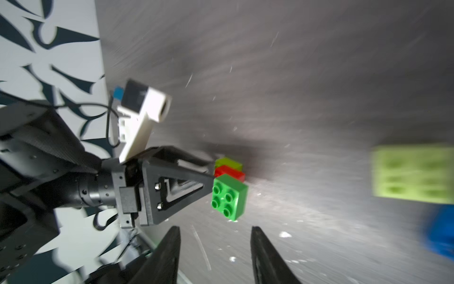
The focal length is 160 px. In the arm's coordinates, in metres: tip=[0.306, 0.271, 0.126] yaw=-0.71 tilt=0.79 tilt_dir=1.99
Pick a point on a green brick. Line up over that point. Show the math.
Green brick: at (229, 188)
Going straight down, the gripper lands at: (288, 180)
Gap right in the picture ≈ -0.035 m
Gap up in the picture ≈ -0.001 m
Picture right, in the arm's axes = (cos(yaw), sin(yaw)) = (cos(-0.71), sin(-0.71)) = (0.758, -0.652)
Picture up, in the arm's axes = (-sin(yaw), cos(yaw)) = (0.652, 0.758)
Move = gap right × picture right + gap up × picture up = -0.035 × (0.758, -0.652) + (-0.001) × (0.652, 0.758) = (-0.027, 0.022) m
Target = tip + move = (0.306, 0.271) + (-0.027, 0.022) = (0.279, 0.293) m
Length of the move = √((-0.027)² + 0.022²) = 0.035 m
Lined up before the move (within 0.02 m)? 0.035 ≥ 0.02, so no
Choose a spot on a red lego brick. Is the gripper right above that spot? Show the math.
Red lego brick: at (224, 169)
Going straight down, the gripper lands at: (288, 180)
Gap right in the picture ≈ -0.064 m
Gap up in the picture ≈ 0.006 m
Picture right, in the arm's axes = (cos(yaw), sin(yaw)) = (cos(-0.71), sin(-0.71)) = (0.758, -0.652)
Picture up, in the arm's axes = (-sin(yaw), cos(yaw)) = (0.652, 0.758)
Move = gap right × picture right + gap up × picture up = -0.064 × (0.758, -0.652) + 0.006 × (0.652, 0.758) = (-0.045, 0.046) m
Target = tip + move = (0.306, 0.271) + (-0.045, 0.046) = (0.261, 0.317) m
Length of the move = √((-0.045)² + 0.046²) = 0.064 m
Lined up (within 0.02 m)? 0.064 ≥ 0.02, so no
